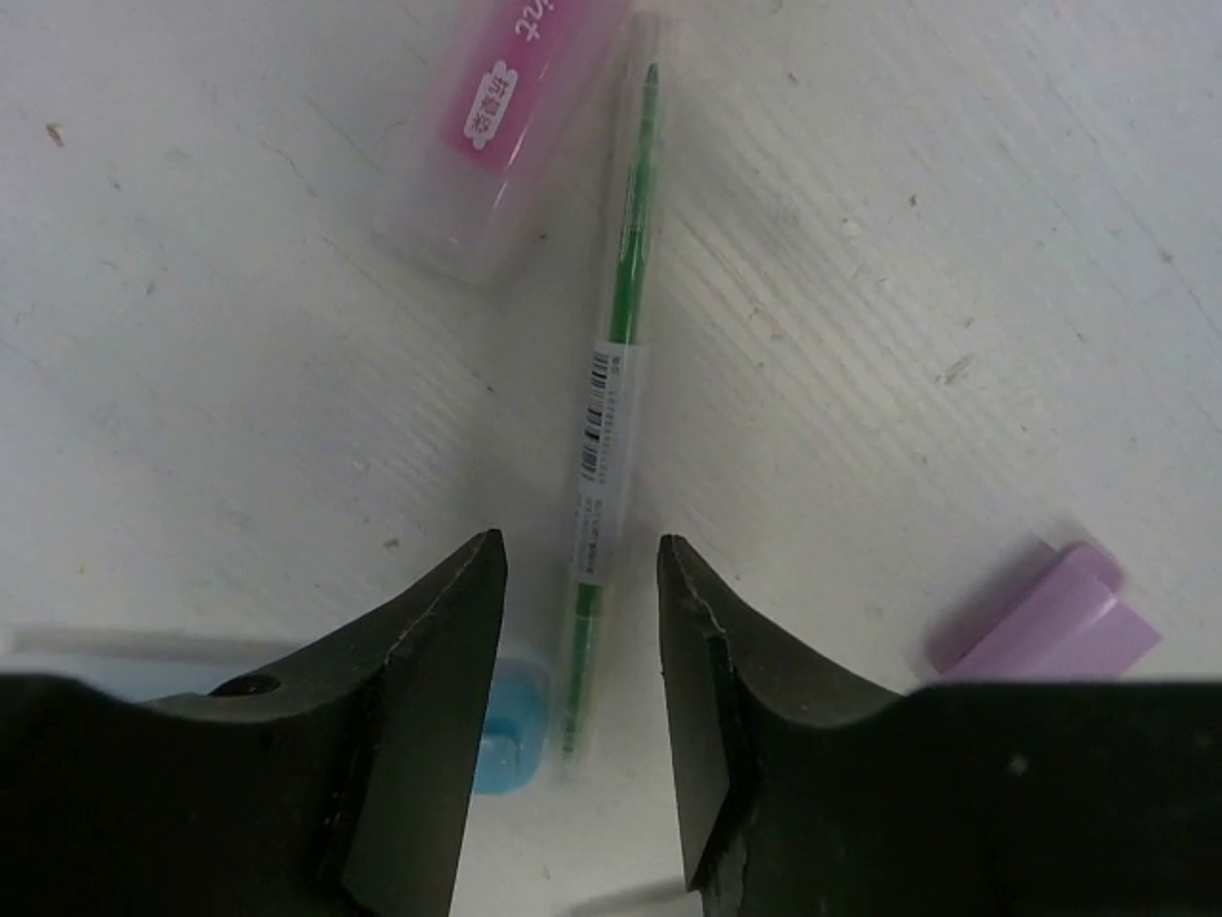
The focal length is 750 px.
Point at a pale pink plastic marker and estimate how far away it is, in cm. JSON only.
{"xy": [524, 62], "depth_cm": 11.4}
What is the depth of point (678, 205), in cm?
13.3
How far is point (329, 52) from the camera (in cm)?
12.5
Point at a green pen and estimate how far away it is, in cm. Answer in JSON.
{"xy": [617, 367], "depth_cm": 14.2}
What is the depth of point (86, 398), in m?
0.145
